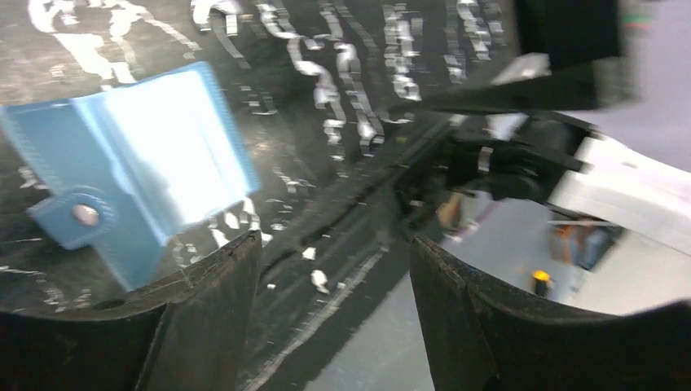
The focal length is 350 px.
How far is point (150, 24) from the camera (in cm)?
23.6
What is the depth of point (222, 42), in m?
0.27
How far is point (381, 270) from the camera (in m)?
0.40
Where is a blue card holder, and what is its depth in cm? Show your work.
Location: (133, 150)
Opposite edges: (111, 90), (161, 256)
Apparent span = sqrt((161 - 111)^2 + (256 - 90)^2) = 173 px
Physical span ≈ 11.3 cm
Depth = focal length * physical span / apparent span = 350 * 11.3 / 173 = 22.9 cm
